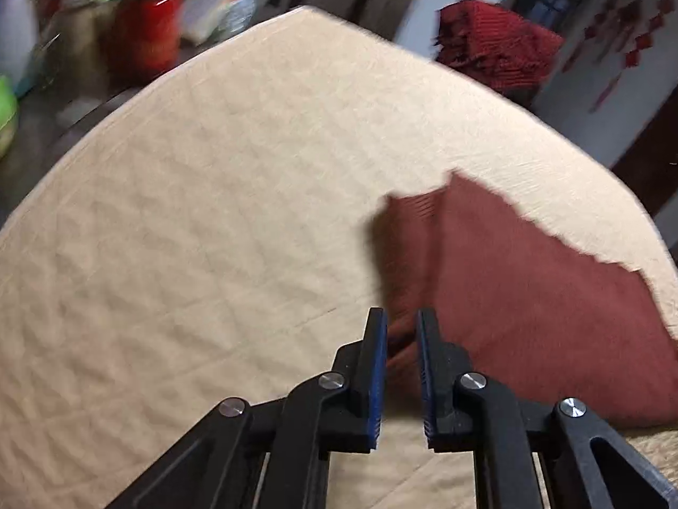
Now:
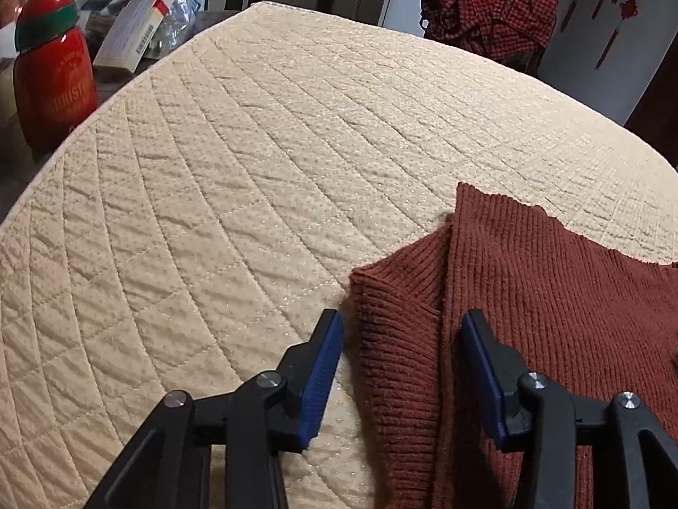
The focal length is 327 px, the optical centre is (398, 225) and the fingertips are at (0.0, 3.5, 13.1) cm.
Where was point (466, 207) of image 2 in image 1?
[452, 186]
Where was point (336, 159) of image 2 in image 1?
[359, 150]
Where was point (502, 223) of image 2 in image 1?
[476, 203]
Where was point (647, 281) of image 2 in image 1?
[586, 263]
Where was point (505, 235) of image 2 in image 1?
[477, 213]
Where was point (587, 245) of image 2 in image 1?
[537, 231]
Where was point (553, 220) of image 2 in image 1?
[513, 207]
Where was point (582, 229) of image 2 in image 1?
[537, 220]
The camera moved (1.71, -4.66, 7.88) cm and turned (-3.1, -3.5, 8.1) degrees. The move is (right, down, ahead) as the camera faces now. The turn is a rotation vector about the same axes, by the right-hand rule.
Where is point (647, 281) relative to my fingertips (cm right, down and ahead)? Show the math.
In image 1: (586, 263)
Lens distortion: too large to triangulate
Depth ≈ 19.2 cm
Right of the camera ≈ 19.0 cm
Down from the camera ≈ 4.3 cm
Offset = (right, down, depth) − fingertips = (19.0, 4.3, 19.2) − (0.0, 3.5, 13.1) = (19.0, 0.8, 6.1) cm
Between the fingers? no
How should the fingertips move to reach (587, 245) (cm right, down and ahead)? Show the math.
In image 1: (537, 231)
Lens distortion: too large to triangulate
Depth ≈ 19.9 cm
Right of the camera ≈ 13.1 cm
Down from the camera ≈ 1.4 cm
Offset = (right, down, depth) − fingertips = (13.1, 1.4, 19.9) − (0.0, 3.5, 13.1) = (13.1, -2.1, 6.8) cm
Between the fingers? no
